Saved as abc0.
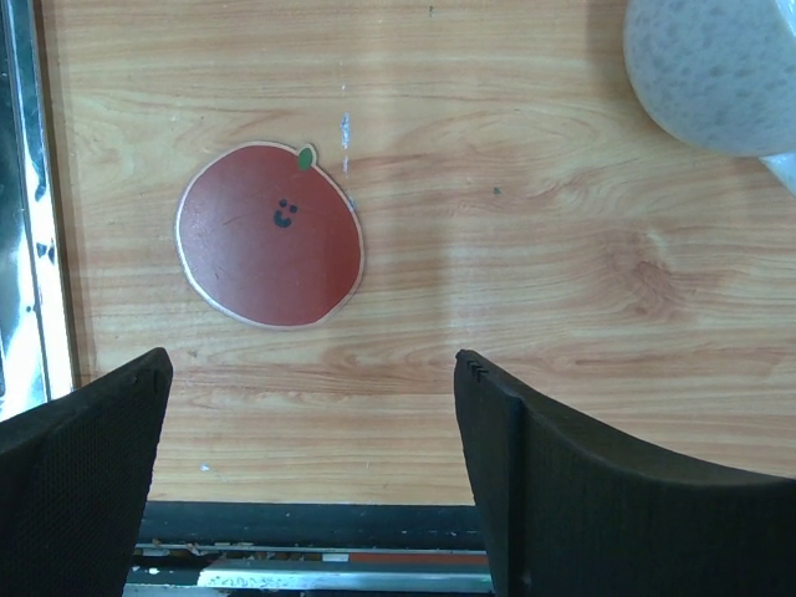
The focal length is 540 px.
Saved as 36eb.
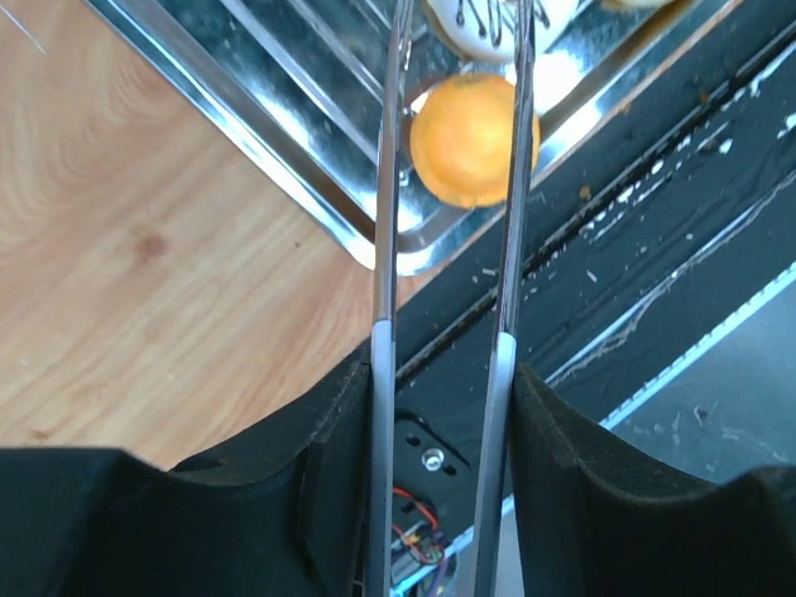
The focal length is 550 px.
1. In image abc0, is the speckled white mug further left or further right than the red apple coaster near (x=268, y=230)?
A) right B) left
A)
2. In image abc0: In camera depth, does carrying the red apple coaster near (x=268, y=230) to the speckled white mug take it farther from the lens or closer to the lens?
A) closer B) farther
A)
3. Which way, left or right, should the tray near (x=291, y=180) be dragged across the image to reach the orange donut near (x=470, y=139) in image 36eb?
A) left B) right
B)
